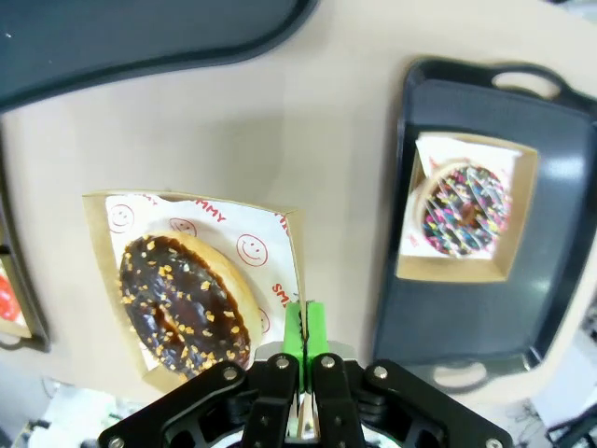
[request] distance from camera to the point at (491,21)?
[reply] 24.8 cm
[request] how far the point at (451,203) from the point at (429,275)
[reply] 8.2 cm
[request] depth of the point at (444,279)
[reply] 32.3 cm
[request] which one closer to camera, the point at (90,402) or the point at (451,203)?
[reply] The point at (451,203)
[request] When you look at this photo, can you tell me which of the two, the point at (522,425) or the point at (429,275), is positioned farther away from the camera that took it?
[reply] The point at (522,425)
[request] What's the camera depth reading for the point at (306,318)?
[reply] 12.4 cm
